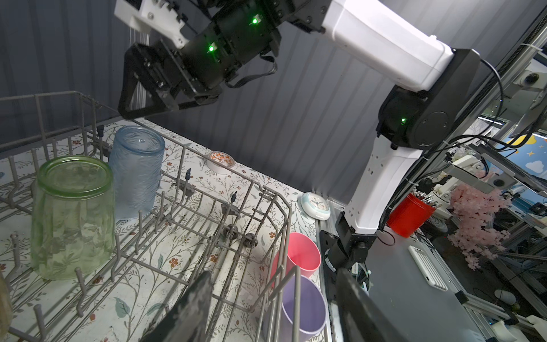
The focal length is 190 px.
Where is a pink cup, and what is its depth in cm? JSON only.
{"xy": [302, 254], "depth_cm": 41.7}
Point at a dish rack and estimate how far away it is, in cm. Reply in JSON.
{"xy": [223, 241], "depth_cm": 43.4}
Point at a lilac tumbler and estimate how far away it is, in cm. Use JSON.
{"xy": [314, 314], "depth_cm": 30.8}
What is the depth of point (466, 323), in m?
0.544
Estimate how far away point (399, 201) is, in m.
0.739
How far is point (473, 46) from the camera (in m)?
0.522
